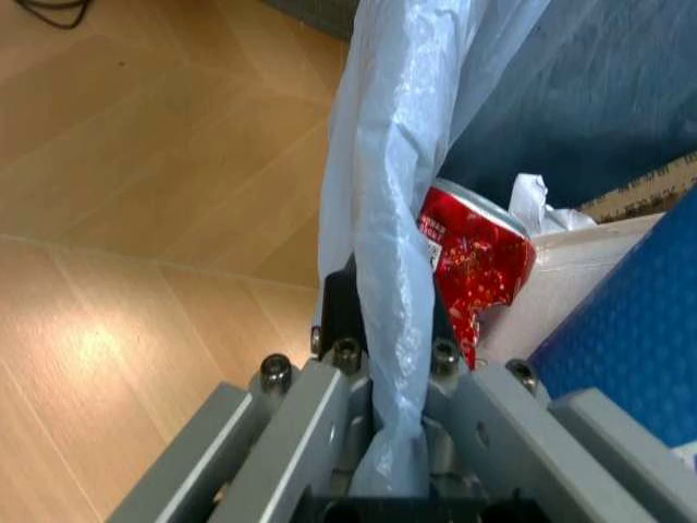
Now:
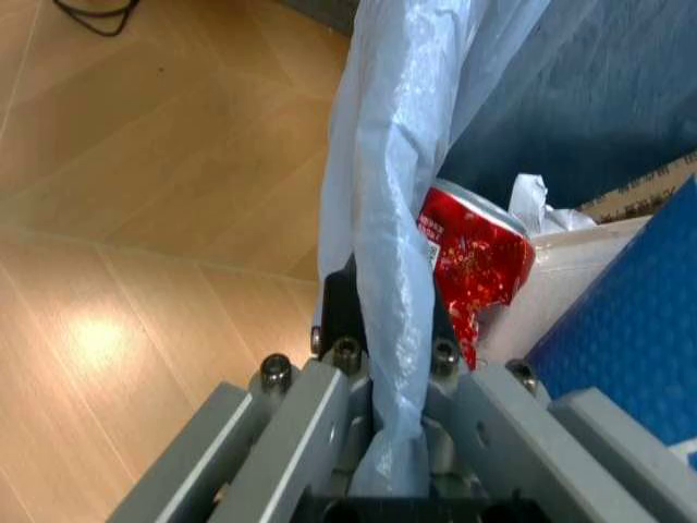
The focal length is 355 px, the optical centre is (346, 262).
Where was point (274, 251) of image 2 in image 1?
[239, 251]
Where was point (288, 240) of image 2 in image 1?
[253, 239]
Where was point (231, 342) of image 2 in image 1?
[191, 346]
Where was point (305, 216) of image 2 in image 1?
[272, 215]
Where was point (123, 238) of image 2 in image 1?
[77, 237]
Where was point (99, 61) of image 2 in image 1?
[54, 54]
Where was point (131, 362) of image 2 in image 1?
[83, 366]
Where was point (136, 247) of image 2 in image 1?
[91, 248]
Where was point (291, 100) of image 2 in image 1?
[259, 96]
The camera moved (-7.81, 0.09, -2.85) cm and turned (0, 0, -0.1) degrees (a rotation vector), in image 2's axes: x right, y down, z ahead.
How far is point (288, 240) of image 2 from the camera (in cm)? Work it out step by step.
Same point in image 1: (253, 239)
Lens distortion: small
With the camera's turn undone = (253, 239) rotated by (0, 0, 0.1) degrees = (253, 239)
Parallax in x = 253 − 288 = -35 px
Pixels from centre = 253 − 346 = -93 px
Depth = (focal length × move right − pixels from centre × move ahead) / parallax = (355 × (-7.81) − (-93) × (-2.85)) / (-35) = (-2772.55 − 265.05) / (-35) = -3037.6 / (-35) = 86.8 cm
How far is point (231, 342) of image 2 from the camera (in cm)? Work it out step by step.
Same point in image 1: (191, 346)
Lens distortion: small, but non-square pixels can throw off triangulation
Estimated depth ≈ 78.6 cm
